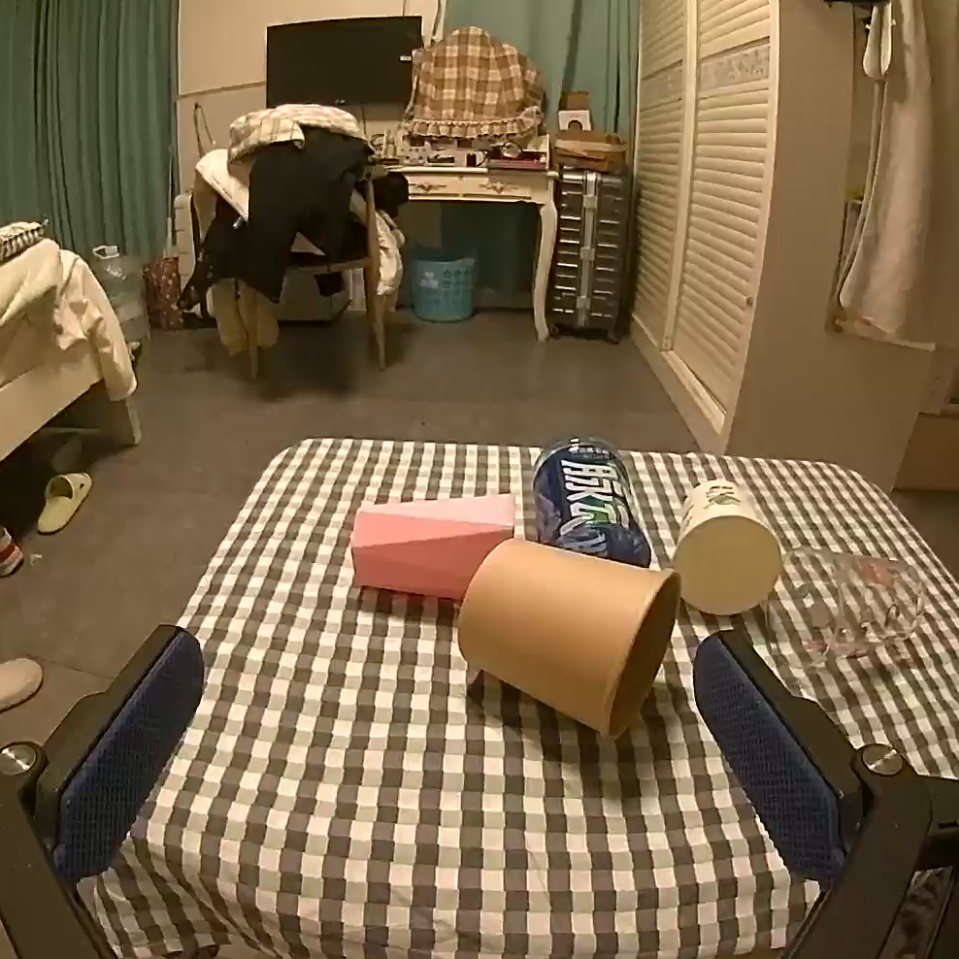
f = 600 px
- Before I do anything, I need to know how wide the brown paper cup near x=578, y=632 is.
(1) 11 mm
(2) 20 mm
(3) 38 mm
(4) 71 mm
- 4
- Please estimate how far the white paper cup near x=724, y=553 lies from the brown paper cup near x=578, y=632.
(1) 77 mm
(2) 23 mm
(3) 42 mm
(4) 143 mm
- 4
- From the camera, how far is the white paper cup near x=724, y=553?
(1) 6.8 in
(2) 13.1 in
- 2
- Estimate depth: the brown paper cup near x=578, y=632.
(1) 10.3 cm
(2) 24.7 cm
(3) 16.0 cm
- 2
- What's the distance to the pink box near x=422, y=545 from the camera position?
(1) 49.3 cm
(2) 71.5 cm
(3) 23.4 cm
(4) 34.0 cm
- 4
